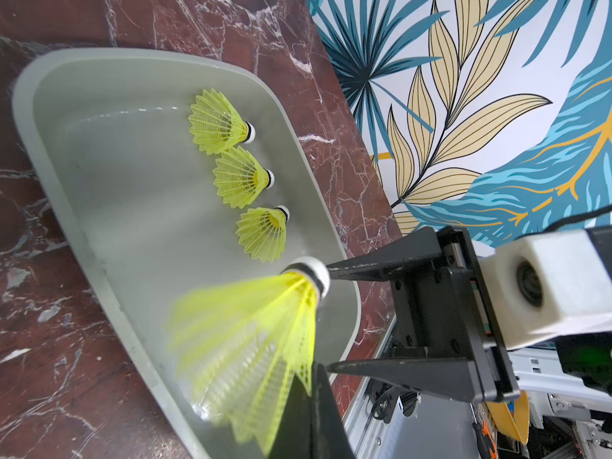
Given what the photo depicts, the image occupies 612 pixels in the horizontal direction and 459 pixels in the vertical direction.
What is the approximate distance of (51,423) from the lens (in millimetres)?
182

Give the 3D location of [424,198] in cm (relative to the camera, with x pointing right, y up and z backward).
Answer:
(30.6, 7.6, -66.2)

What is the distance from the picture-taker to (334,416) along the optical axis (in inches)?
2.73

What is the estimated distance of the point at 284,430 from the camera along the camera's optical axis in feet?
0.213

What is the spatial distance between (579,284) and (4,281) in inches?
12.82

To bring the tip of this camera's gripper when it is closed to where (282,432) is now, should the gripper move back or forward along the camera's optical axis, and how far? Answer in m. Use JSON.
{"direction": "back", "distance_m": 0.031}

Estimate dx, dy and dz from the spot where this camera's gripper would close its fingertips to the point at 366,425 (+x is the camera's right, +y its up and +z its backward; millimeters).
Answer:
(93, -236, -305)

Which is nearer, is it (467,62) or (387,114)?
(467,62)

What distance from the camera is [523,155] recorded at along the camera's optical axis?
1.687 ft

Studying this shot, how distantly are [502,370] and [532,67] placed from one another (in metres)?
0.557

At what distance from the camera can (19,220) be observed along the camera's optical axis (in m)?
0.194

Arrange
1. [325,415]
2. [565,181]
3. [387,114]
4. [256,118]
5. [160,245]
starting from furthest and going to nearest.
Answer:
1. [387,114]
2. [565,181]
3. [256,118]
4. [160,245]
5. [325,415]

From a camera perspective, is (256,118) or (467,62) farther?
(467,62)

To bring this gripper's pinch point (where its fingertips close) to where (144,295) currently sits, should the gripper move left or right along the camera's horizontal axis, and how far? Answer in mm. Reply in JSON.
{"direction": "left", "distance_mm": 147}

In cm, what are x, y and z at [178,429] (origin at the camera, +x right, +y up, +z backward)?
(-8.9, -13.0, -18.1)

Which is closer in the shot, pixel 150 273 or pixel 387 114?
pixel 150 273

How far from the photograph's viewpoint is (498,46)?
47.7 cm

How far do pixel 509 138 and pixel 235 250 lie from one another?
574mm

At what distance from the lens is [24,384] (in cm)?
17.8

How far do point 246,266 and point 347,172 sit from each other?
318mm

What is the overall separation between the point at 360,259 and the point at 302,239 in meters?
0.224

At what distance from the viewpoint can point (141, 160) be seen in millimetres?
259

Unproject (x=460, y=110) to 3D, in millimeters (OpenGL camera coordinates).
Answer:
(332, 240, -547)

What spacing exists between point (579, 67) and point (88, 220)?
0.726 m

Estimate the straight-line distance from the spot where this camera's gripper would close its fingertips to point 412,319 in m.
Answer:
0.125

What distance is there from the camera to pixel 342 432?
0.211 ft

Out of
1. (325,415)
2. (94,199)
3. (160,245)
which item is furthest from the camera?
(160,245)
